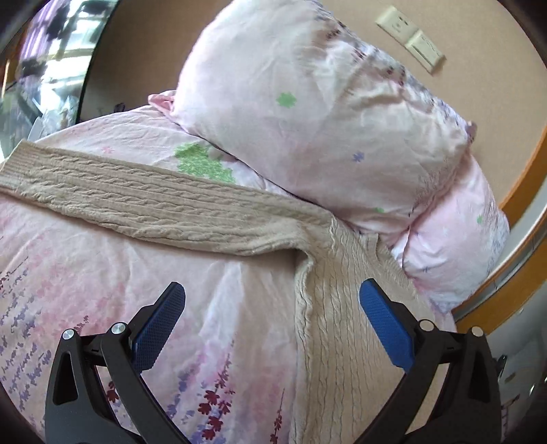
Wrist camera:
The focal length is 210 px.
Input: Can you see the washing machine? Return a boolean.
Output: False
Input: Checking: how far is the pink floral pillows at (325, 113) from my camera right now?
Output: I'd estimate 10.0 inches.
Input: Is the point at (156, 247) at less than 10 inches from the camera? Return a boolean.
Output: True
